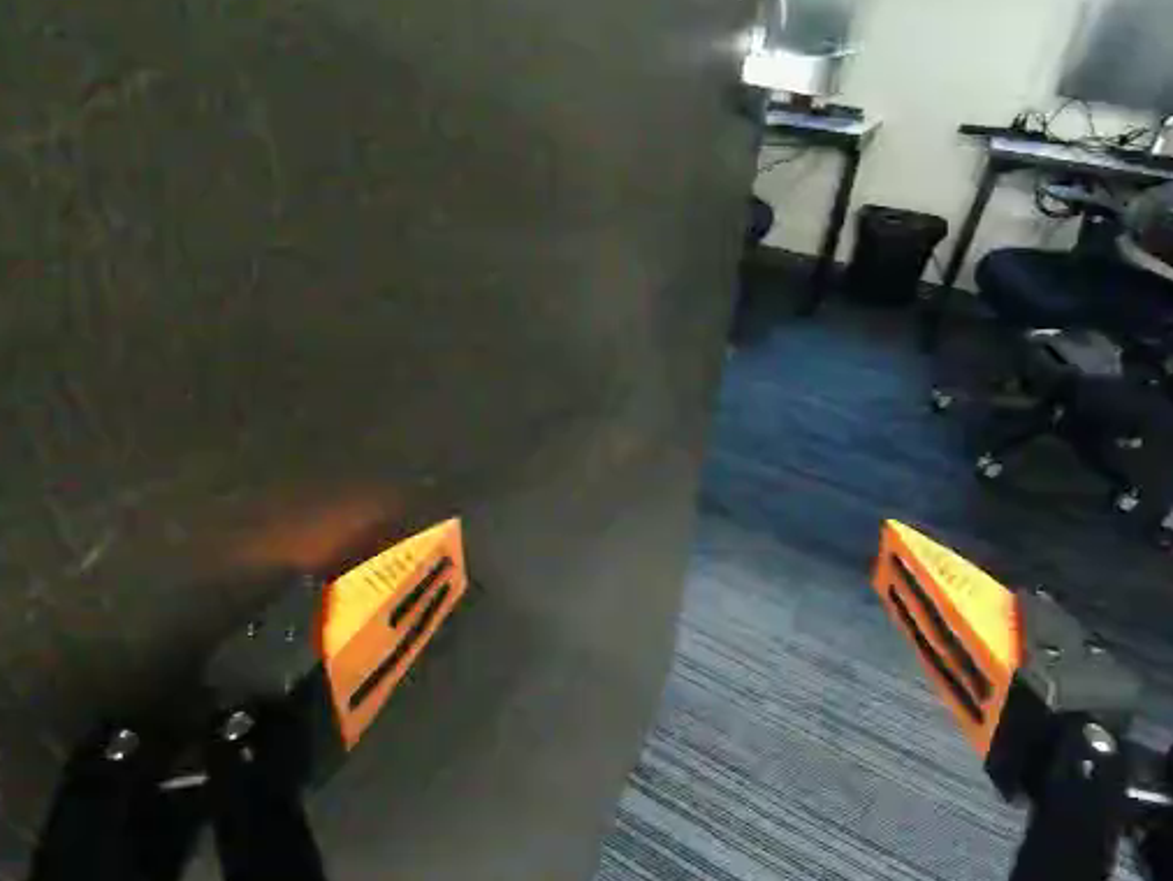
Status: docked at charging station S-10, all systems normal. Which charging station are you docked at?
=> Station S-10
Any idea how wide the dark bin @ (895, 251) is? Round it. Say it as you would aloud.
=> Thirty-three centimetres
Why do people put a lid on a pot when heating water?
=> A lid keeps the heat in, so the water boils sooner.
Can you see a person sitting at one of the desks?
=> No
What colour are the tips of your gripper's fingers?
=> Orange
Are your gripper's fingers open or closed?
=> Open
